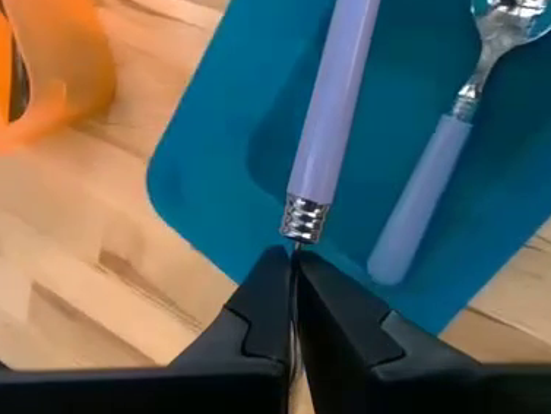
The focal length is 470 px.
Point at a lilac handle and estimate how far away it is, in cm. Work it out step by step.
Position in the image: (405, 227)
Opposite edges: (379, 283), (460, 120)
Size in the image = sqrt((460 - 379)^2 + (283 - 120)^2) = 182 px
Actual size: about 8.0 cm
Depth = focal length * actual size / size in the image = 470 * 8.0 / 182 = 20.7 cm
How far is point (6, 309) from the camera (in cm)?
37.3
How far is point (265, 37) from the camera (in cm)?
23.6
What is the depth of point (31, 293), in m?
0.355
